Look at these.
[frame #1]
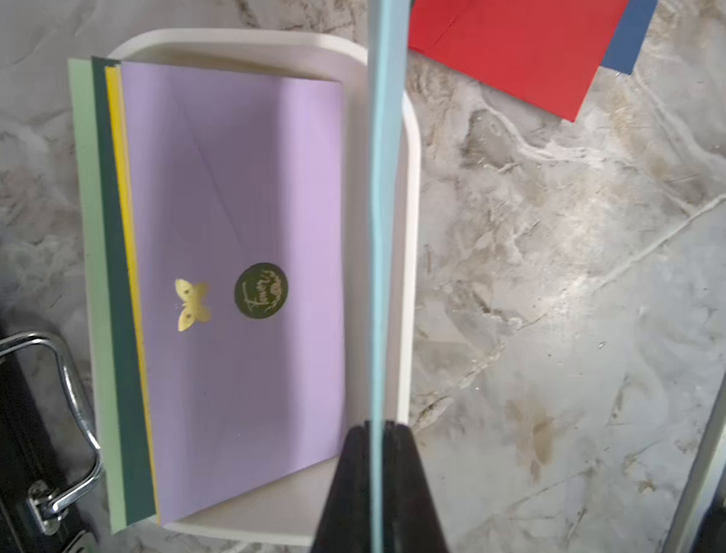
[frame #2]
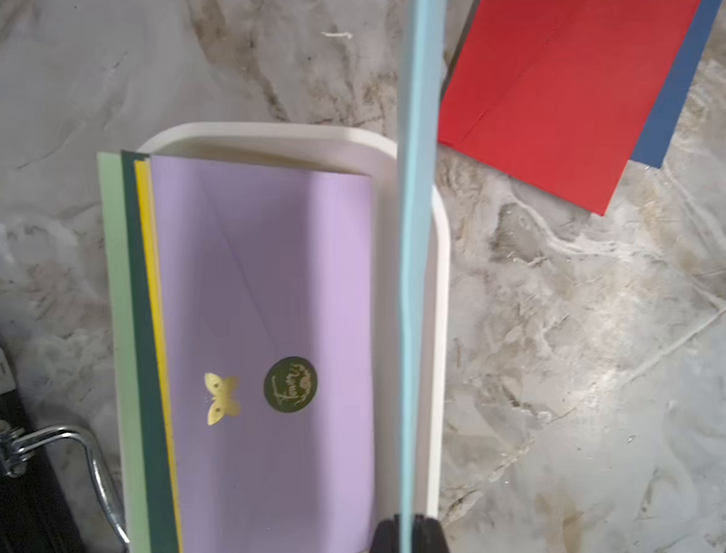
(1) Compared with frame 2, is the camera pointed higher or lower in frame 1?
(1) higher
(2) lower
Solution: (2)
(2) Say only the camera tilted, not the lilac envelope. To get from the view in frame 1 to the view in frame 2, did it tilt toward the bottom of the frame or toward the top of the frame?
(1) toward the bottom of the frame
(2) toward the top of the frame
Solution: (2)
